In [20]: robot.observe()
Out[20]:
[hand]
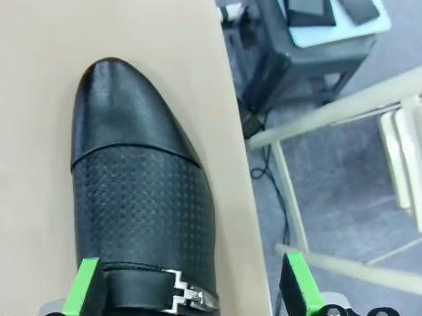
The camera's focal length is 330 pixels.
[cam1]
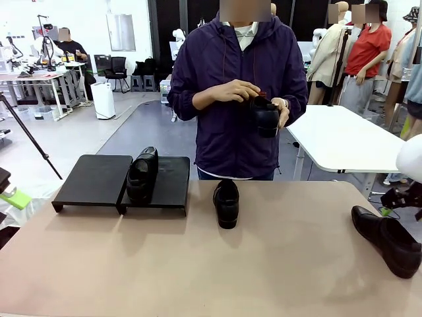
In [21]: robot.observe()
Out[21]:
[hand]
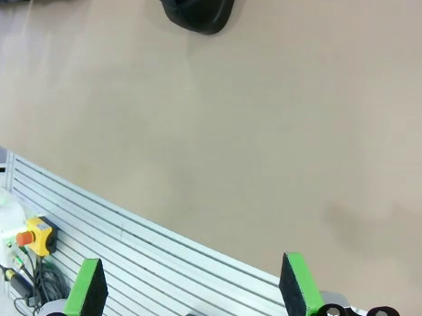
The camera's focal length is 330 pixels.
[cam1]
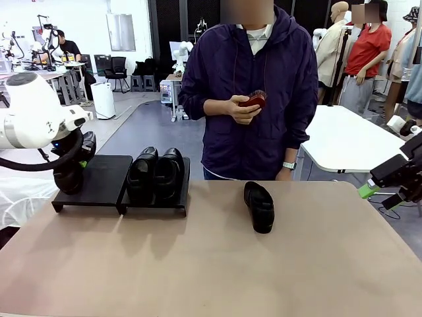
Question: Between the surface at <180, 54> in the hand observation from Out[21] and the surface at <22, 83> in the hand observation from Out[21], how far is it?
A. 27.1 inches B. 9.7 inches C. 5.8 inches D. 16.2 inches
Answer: D.

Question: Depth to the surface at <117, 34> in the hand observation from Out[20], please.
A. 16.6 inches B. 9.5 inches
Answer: B.

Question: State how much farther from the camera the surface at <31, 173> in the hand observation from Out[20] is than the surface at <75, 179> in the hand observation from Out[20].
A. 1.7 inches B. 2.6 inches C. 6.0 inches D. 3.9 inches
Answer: A.

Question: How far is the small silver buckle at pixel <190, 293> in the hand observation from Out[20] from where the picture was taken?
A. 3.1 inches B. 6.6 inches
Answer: B.

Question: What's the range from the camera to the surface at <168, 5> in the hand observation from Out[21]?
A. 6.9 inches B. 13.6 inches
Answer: B.

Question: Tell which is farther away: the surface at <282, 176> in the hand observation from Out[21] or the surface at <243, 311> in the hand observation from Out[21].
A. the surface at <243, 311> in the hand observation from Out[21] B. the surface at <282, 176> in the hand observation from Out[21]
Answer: A.

